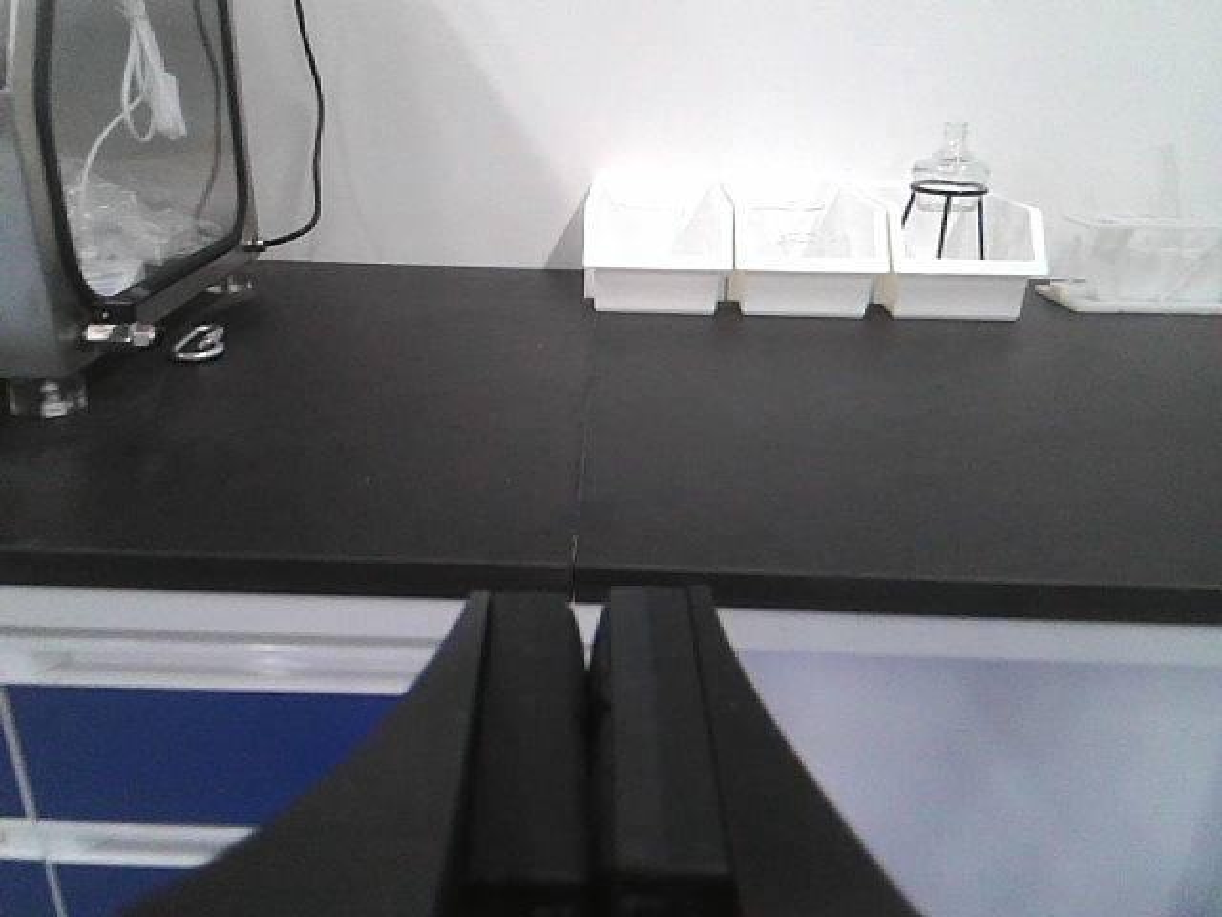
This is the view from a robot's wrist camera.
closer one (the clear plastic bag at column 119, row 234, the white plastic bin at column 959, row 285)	clear plastic bag
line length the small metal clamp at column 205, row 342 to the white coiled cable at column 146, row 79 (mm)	244
